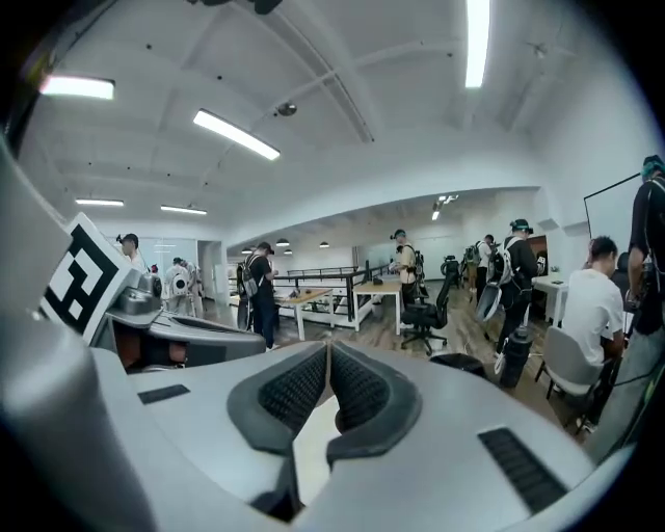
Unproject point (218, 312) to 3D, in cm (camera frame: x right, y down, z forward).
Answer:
(-342.8, 150.5, 409.4)

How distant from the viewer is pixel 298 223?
10.747 feet

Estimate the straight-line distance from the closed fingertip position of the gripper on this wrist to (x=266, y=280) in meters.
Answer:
2.086

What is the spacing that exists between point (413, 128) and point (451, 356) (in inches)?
127.77

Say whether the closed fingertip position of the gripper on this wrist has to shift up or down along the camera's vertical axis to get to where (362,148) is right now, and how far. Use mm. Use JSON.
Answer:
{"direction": "up", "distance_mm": 2177}

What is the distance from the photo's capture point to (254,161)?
2.864m

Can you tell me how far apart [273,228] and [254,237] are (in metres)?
0.852

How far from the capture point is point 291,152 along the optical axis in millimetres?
2756

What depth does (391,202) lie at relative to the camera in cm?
233.6

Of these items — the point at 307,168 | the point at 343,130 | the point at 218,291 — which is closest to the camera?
the point at 343,130

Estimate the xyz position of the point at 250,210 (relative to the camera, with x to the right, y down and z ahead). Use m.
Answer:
(-2.278, -1.514, 4.078)

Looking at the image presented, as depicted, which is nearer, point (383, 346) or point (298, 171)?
point (383, 346)

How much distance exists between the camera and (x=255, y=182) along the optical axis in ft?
11.892

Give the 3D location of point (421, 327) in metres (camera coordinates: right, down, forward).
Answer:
(1.259, 0.897, 1.906)

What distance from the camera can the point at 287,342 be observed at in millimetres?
2335

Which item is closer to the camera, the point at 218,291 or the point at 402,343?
the point at 402,343

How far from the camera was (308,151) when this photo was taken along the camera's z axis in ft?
9.115

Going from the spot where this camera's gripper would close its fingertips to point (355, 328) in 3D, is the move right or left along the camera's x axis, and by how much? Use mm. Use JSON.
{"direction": "right", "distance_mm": 452}

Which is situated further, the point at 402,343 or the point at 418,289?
the point at 418,289

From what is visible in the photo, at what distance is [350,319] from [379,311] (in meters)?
0.825

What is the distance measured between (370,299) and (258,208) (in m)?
3.941

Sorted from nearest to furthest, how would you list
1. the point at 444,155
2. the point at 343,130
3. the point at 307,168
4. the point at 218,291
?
the point at 444,155 < the point at 343,130 < the point at 307,168 < the point at 218,291

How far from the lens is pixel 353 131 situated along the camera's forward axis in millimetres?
2181

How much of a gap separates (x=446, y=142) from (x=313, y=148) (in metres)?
2.410

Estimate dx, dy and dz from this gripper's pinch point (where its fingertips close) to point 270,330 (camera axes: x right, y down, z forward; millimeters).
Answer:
(-820, 883, 1881)

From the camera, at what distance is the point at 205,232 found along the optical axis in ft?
13.983

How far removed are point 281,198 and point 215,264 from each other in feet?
12.270
